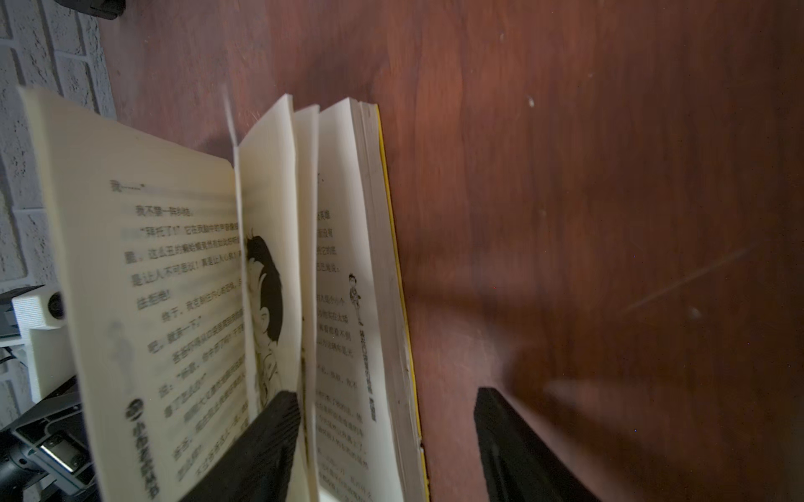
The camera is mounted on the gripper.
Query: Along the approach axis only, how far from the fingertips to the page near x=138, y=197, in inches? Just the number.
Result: 1.4
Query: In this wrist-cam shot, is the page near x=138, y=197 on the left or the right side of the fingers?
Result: left
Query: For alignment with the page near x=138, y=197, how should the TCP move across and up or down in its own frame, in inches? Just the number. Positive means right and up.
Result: [-3.6, 2.2]
